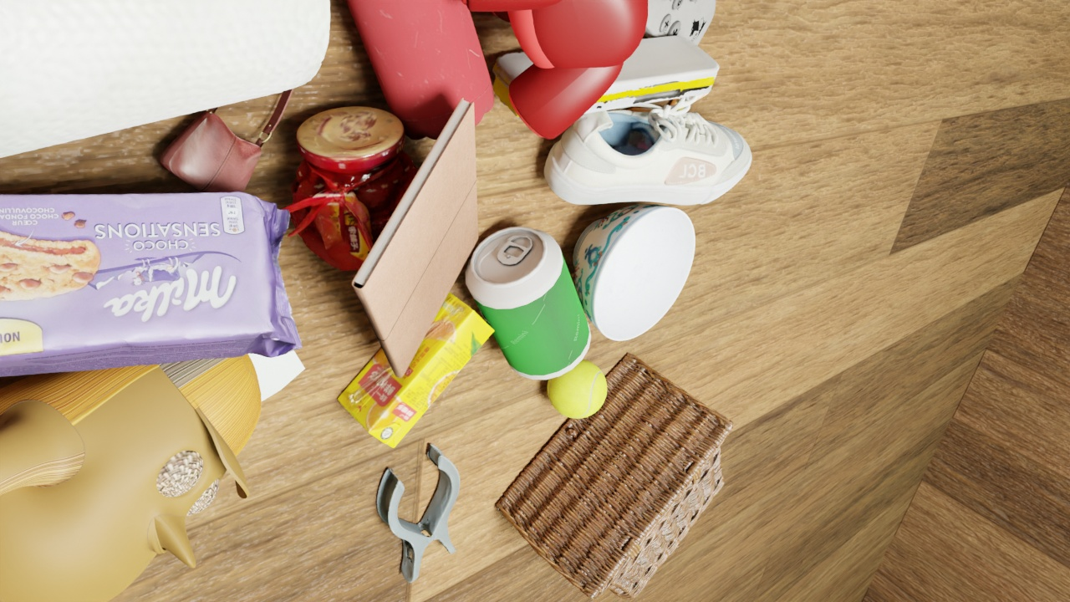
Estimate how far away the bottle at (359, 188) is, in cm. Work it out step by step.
Endpoints: (350, 107), (350, 270)
True size ≈ 11.3 cm
Size in pixels = 270 − 107 = 163 px
Focal length ≈ 770 px
Depth = focal length × true size ÷ size in pixels = 770 × 11.3 ÷ 163 = 53.4 cm
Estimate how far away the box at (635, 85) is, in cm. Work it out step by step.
Endpoints: (494, 76), (718, 72)
True size ≈ 18.9 cm
Size in pixels = √((718 − 494)² + (76 − 72)²) = 224 px
Depth = focal length × true size ÷ size in pixels = 770 × 18.9 ÷ 224 = 65.0 cm
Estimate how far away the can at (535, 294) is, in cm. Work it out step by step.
Endpoints: (495, 231), (566, 373)
True size ≈ 14.6 cm
Size in pixels = √((566 − 495)² + (373 − 231)²) = 159 px
Depth = focal length × true size ÷ size in pixels = 770 × 14.6 ÷ 159 = 70.7 cm
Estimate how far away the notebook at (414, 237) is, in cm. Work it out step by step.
Endpoints: (465, 101), (398, 375)
True size ≈ 20.5 cm
Size in pixels = √((465 − 398)² + (375 − 101)²) = 282 px
Depth = focal length × true size ÷ size in pixels = 770 × 20.5 ÷ 282 = 56.0 cm
